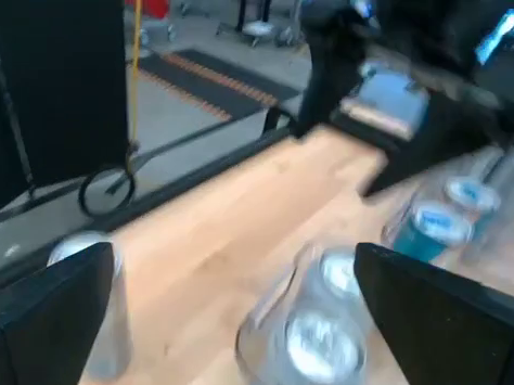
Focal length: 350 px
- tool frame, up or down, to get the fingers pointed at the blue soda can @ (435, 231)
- Move down.
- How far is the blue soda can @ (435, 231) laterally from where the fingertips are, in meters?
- 0.192 m right.
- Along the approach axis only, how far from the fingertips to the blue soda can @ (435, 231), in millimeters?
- Looks like 184 mm.
